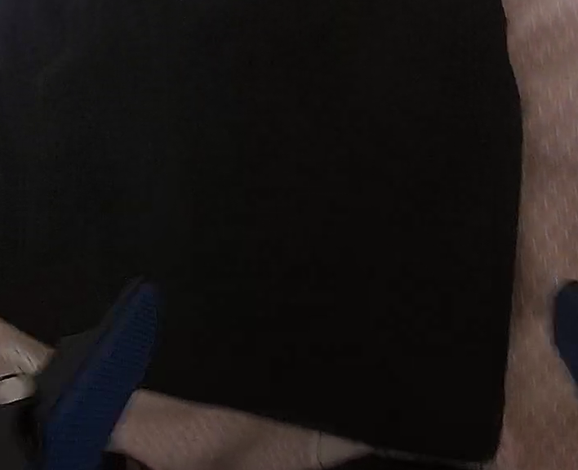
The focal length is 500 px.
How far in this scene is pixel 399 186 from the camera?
4.95 inches

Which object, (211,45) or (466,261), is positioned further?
(211,45)

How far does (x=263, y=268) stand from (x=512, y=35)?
3.96 inches

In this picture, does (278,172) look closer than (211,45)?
Yes

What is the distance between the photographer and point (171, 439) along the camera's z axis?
0.16m

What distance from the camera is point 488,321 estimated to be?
11.5 centimetres

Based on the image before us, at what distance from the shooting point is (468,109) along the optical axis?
0.409 feet

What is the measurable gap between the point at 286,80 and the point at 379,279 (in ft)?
0.22

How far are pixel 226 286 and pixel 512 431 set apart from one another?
0.09m

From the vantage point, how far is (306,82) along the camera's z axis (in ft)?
0.47

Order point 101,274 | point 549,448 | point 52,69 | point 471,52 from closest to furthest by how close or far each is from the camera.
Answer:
1. point 549,448
2. point 471,52
3. point 101,274
4. point 52,69

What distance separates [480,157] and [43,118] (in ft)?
0.57

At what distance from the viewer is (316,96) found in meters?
0.14

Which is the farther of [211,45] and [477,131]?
[211,45]

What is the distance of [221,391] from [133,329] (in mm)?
46

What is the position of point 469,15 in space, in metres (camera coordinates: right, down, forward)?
(0.053, -0.064, 0.131)

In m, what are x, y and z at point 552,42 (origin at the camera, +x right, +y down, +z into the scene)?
(0.078, -0.055, 0.125)

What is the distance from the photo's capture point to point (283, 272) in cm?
13.2

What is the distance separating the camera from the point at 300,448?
14.9cm

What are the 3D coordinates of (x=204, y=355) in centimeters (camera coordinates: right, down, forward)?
(-2.4, 3.5, 13.9)

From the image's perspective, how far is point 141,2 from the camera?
0.20 metres

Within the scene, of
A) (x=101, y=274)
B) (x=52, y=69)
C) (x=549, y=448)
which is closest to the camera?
(x=549, y=448)
